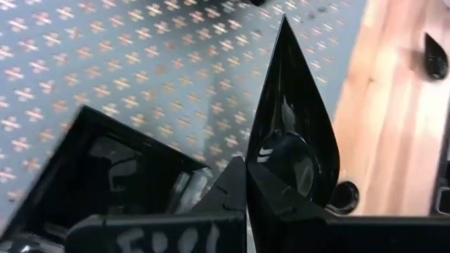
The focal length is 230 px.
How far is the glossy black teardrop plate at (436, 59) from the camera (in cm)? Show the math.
Real span ~ 6.5 cm
Edges: (436, 41), (436, 79)
Span in the image = 79 - 41 = 38 px
Distance from the camera = focal length * real span / span in the image = 230 * 6.5 / 38 = 39.3 cm
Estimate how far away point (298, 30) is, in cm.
16.0
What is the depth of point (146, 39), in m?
0.133
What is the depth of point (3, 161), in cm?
11.1
